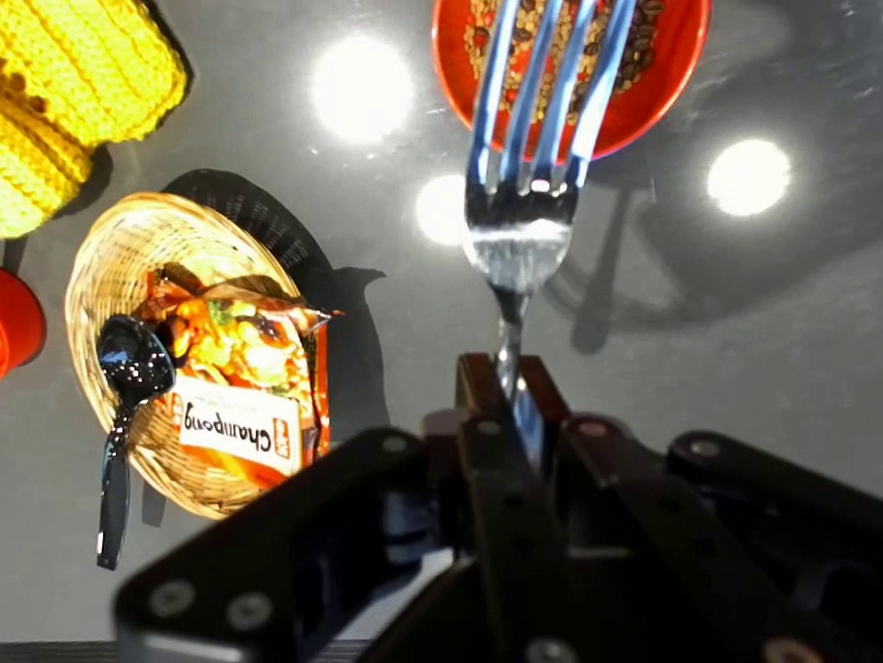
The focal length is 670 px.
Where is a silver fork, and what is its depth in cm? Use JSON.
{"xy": [520, 210], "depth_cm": 15.2}
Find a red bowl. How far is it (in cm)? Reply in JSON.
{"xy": [638, 104], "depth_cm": 38.1}
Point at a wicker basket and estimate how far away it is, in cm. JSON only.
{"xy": [156, 228], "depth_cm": 44.2}
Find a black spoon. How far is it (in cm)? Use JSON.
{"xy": [131, 351], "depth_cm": 45.8}
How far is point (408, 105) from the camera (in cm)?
43.0
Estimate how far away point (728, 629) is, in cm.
7.3
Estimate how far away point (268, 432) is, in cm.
43.3
